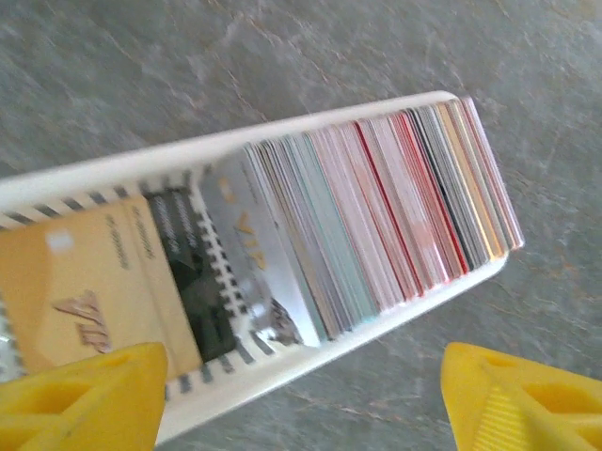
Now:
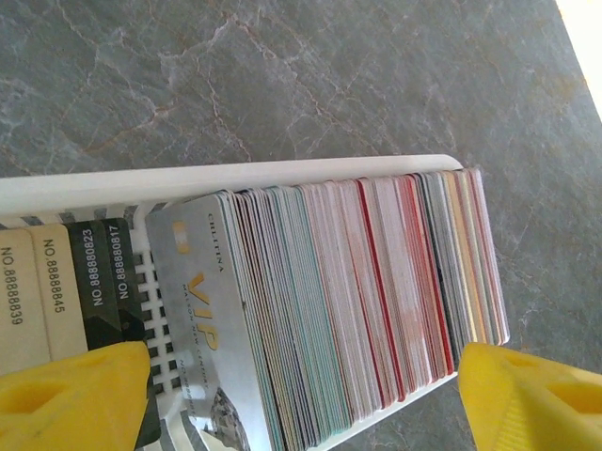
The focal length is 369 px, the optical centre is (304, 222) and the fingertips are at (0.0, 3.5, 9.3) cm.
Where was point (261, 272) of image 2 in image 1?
[286, 200]
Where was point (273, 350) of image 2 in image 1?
[305, 256]
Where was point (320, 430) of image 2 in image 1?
[352, 318]
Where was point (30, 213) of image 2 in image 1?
[119, 186]
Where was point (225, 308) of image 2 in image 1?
[264, 232]
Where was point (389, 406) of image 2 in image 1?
[411, 300]
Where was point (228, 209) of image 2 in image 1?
[253, 157]
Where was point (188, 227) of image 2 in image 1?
[229, 180]
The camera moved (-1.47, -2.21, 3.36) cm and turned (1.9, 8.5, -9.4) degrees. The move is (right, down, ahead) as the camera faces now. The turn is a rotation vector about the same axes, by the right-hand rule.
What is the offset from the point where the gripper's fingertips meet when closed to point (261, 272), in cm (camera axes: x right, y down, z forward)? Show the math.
Match in image 1: (286, 200)
Lens distortion: small
Corrected for the turn = (286, 200) rotated by (-1.9, -8.5, 9.4) degrees = (234, 205)
Disparity in y = 205 - 272 = -67 px
Pixels from centre = 205 - 222 = -17 px
Depth = (focal length · move down - pixels from centre · move ahead) / disparity = (369 · (-2.21) - (-17) · 3.36) / (-67) = (-815.49 - (-57.12)) / (-67) = -758.37 / (-67) = 11.3 cm
Right of the camera = (x - centre x) · depth / focal length = (261 - 304) · 11.3 / 369 = -1.3 cm
Down from the camera = (y - centre y) · depth / focal length = (272 - 222) · 11.3 / 369 = 1.5 cm
From the fingertips = (right, down, depth) - fingertips = (-1.3, 1.5, 11.3) - (0.0, 3.5, 9.3) = (-1.3, -2.0, 2.0) cm
Between the fingers? no
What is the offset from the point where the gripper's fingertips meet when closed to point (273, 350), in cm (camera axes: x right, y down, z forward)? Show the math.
Match in image 1: (305, 256)
Lens distortion: small
Corrected for the turn = (305, 256) rotated by (-1.9, -8.5, 9.4) degrees = (243, 264)
Disparity in y = 264 - 350 = -86 px
Pixels from centre = 264 - 222 = 42 px
Depth = (focal length · move down - pixels from centre · move ahead) / disparity = (369 · (-2.21) - 42 · 3.36) / (-86) = (-815.49 - 141.12) / (-86) = -956.61 / (-86) = 11.1 cm
Right of the camera = (x - centre x) · depth / focal length = (273 - 304) · 11.1 / 369 = -0.9 cm
Down from the camera = (y - centre y) · depth / focal length = (350 - 222) · 11.1 / 369 = 3.9 cm
From the fingertips = (right, down, depth) - fingertips = (-0.9, 3.9, 11.1) - (0.0, 3.5, 9.3) = (-0.9, 0.4, 1.8) cm
Between the fingers? maybe
